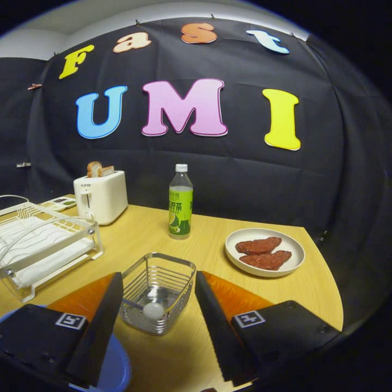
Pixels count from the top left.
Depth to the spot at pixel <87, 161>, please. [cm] It's about 74.8cm away.
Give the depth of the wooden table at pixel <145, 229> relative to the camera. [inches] About 19.6in.
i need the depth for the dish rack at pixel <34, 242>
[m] Approximately 0.298m.
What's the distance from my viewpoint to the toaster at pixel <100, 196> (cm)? I'd say 44.6cm.
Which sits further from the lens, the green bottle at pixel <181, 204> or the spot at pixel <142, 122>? That's the spot at pixel <142, 122>.
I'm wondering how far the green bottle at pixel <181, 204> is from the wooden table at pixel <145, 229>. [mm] I get 163mm.
